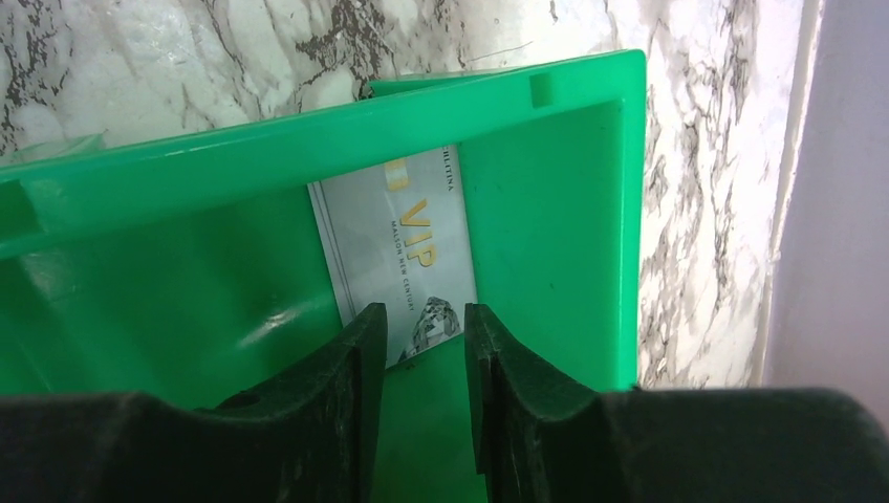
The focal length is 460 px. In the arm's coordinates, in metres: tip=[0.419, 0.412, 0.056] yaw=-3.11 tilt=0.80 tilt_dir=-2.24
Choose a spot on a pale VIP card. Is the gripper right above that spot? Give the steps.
Pale VIP card: pixel (390, 210)
Where the gripper would land: (385, 284)
Offset right in the image ≈ 0.004 m
Offset up in the image ≈ 0.029 m
Image right, in the arm's axes = (cos(yaw), sin(yaw)) = (cos(-3.11), sin(-3.11)) = (-1.000, -0.032)
Image up, in the arm's axes = (-sin(yaw), cos(yaw)) = (0.032, -1.000)
Move = offset right × image right + offset up × image up = 0.004 × (-1.000, -0.032) + 0.029 × (0.032, -1.000) = (-0.003, -0.029) m
Goal = tip + move = (0.419, 0.412) + (-0.003, -0.029) = (0.416, 0.383) m
Distance to move = √((-0.003)² + (-0.029)²) = 0.029 m
Lined up (within 0.02 m)? 0.029 ≥ 0.02, so no
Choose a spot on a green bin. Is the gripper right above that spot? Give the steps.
Green bin: pixel (168, 301)
Where the gripper would land: (385, 284)
Offset right in the image ≈ -0.070 m
Offset up in the image ≈ 0.008 m, after correcting for the viewing angle (in raw pixels, the point is below the landing spot)
Image right, in the arm's axes = (cos(yaw), sin(yaw)) = (cos(-3.11), sin(-3.11)) = (-1.000, -0.032)
Image up, in the arm's axes = (-sin(yaw), cos(yaw)) = (0.032, -1.000)
Move = offset right × image right + offset up × image up = -0.070 × (-1.000, -0.032) + 0.008 × (0.032, -1.000) = (0.070, -0.006) m
Goal = tip + move = (0.419, 0.412) + (0.070, -0.006) = (0.489, 0.406) m
Distance to move = √(0.070² + (-0.006)²) = 0.070 m
Lined up (within 0.02 m)? 0.070 ≥ 0.02, so no
